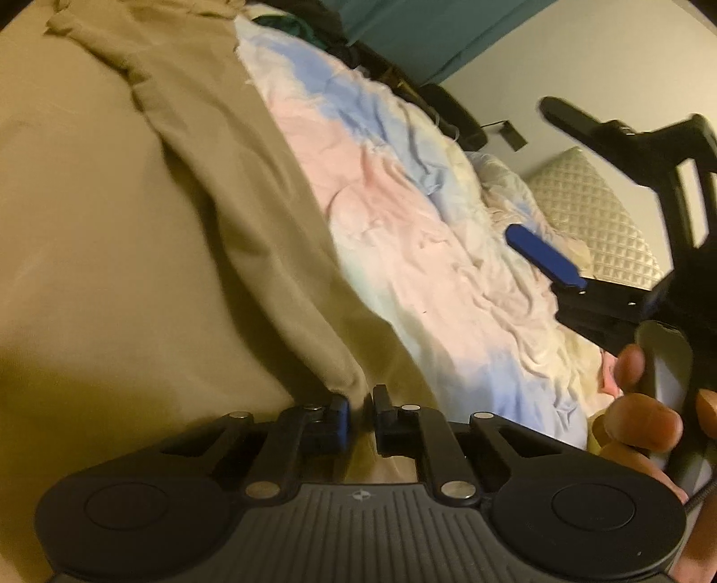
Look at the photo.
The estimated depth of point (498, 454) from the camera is 7.2cm.
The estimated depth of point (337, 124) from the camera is 39.2cm.
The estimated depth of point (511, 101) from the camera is 142.6cm.
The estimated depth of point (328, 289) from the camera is 16.9cm.
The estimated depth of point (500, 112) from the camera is 147.4cm.
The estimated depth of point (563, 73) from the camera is 121.4cm.
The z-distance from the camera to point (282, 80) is 34.5cm.
